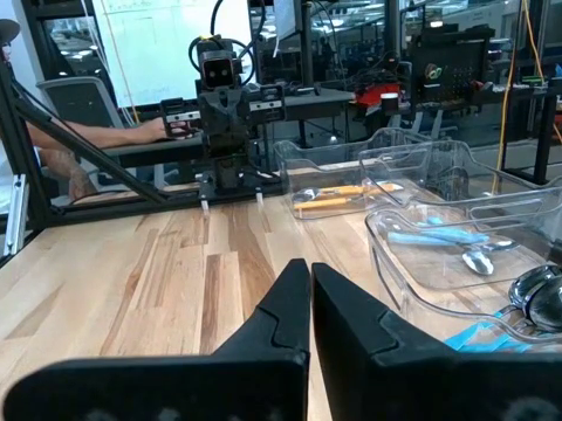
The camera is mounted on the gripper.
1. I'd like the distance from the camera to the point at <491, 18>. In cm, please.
355.8cm
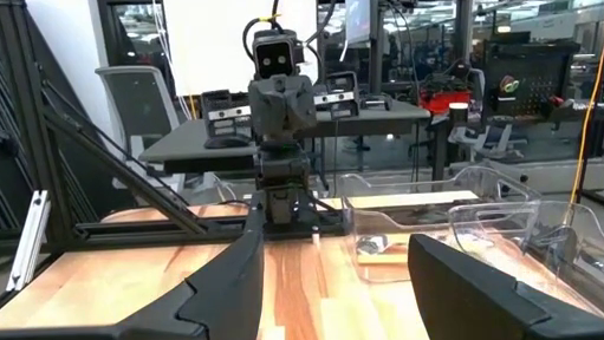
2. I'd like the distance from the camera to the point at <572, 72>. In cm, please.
222.3cm
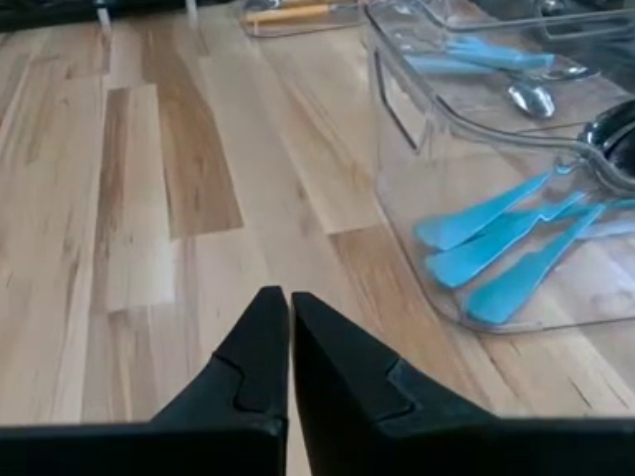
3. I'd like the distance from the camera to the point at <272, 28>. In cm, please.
56.7cm
